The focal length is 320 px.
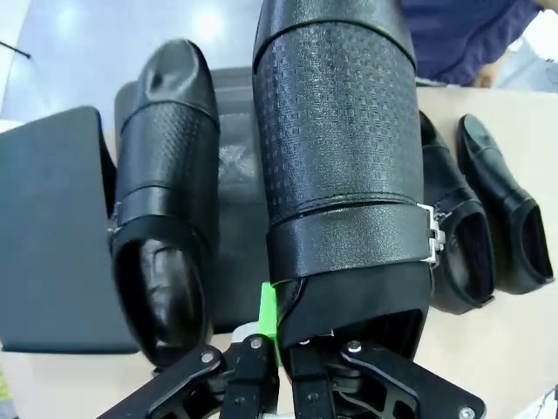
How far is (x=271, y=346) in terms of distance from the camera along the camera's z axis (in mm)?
109

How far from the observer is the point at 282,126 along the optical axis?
0.109m

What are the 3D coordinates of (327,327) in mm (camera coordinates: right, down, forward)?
(14, 36, 98)

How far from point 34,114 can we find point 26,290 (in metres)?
1.502

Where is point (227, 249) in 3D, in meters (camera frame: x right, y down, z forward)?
(-0.051, 0.031, 0.283)

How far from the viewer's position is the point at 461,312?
0.323 meters

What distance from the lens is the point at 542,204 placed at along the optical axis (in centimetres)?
42.7

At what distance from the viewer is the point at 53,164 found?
9.71 inches

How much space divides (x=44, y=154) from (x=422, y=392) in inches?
13.40

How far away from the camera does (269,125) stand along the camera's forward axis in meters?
0.113

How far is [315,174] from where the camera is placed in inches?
4.03

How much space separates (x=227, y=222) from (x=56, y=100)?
154.5cm

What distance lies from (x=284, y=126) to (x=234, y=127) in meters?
0.176

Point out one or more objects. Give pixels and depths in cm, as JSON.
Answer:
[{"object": "held shoe", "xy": [339, 175], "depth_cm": 10.0}]

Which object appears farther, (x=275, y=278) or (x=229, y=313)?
(x=229, y=313)

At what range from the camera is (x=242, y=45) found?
133.1 cm

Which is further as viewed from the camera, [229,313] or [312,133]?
[229,313]
